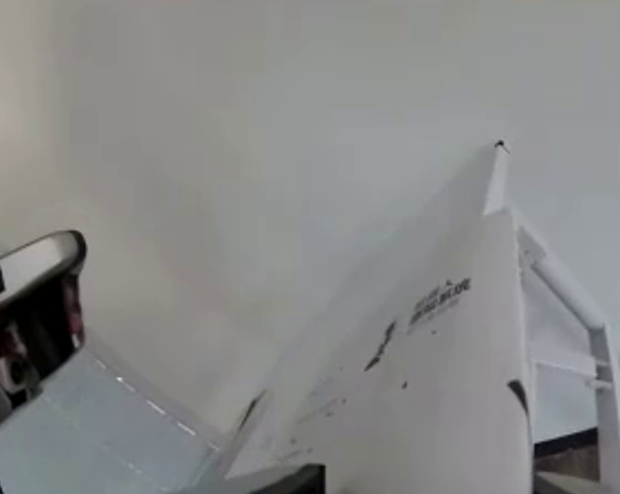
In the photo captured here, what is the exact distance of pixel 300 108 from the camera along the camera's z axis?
48.9 cm

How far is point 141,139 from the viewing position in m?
0.69

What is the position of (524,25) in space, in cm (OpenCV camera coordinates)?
(21.0, -25.7, 29.2)

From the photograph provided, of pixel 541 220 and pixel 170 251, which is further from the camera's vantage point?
pixel 170 251

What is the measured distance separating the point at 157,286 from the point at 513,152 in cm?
90.0

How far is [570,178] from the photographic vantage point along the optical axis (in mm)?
341

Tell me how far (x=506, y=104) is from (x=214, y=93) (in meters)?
0.43

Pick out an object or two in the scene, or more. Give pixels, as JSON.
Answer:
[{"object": "book", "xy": [440, 352]}]

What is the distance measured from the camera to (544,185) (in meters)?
0.36

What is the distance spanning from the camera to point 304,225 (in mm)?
604

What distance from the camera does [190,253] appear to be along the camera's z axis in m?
0.80

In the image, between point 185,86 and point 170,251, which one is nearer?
point 185,86

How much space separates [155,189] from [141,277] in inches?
11.68

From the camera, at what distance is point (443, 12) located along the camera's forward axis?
0.33 meters

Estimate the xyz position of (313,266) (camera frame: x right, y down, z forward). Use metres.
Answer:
(0.005, 0.037, 0.640)

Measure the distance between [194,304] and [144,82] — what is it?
532 mm

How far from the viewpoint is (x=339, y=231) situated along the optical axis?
1.885 feet

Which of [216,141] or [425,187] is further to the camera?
[216,141]
